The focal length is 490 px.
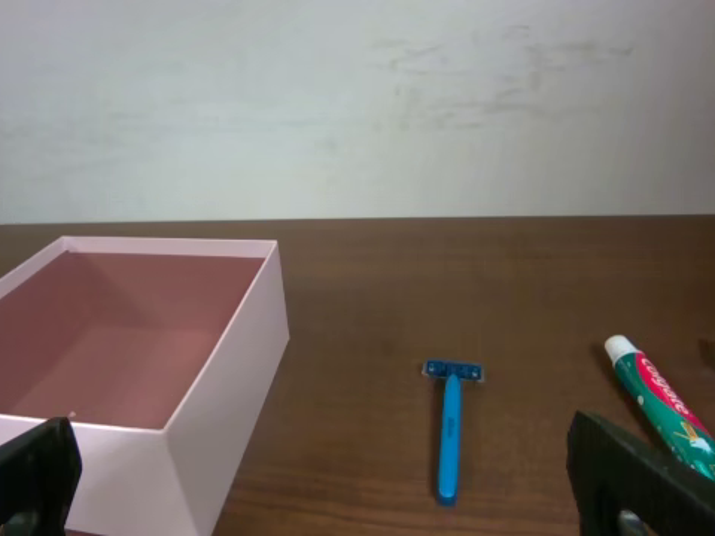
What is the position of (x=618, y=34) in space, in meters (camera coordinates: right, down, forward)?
(0.261, -0.234, 0.509)

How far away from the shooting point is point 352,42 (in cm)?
52.7

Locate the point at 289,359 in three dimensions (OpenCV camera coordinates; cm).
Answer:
(-5.5, 7.4, 38.7)

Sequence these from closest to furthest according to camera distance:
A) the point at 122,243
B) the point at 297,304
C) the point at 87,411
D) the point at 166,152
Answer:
1. the point at 87,411
2. the point at 122,243
3. the point at 297,304
4. the point at 166,152

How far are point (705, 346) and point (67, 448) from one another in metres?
0.441

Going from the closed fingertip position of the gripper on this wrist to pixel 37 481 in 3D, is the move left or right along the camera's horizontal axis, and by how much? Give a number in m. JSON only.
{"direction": "left", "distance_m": 0.046}

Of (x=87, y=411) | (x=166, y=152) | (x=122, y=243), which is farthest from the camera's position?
(x=166, y=152)

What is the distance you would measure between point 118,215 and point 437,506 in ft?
1.908

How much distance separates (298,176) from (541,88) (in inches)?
11.50

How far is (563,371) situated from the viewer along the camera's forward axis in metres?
0.369

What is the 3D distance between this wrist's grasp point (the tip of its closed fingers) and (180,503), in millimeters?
193

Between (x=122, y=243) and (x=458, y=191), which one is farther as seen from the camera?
(x=458, y=191)

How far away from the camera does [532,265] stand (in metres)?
0.509

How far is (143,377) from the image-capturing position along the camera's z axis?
1.214 ft

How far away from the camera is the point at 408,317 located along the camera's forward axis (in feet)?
1.425

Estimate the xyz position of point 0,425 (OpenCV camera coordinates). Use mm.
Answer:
(-180, 80, 226)

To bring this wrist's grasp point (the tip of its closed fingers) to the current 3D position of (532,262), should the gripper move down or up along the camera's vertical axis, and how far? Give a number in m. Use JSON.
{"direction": "up", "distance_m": 0.040}

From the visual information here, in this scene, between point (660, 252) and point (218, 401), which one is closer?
point (218, 401)

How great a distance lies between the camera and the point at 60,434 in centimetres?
8.6

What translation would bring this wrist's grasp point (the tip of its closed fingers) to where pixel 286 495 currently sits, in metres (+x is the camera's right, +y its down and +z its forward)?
(-0.032, 0.098, 0.185)

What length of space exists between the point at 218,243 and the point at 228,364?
123mm

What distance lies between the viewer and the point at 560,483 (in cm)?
28.7

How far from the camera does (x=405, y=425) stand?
325 mm

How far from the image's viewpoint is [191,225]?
63.7 cm

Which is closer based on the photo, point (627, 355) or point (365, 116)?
point (627, 355)

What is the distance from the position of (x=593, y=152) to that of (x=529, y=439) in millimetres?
385

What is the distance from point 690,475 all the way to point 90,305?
45.9 cm
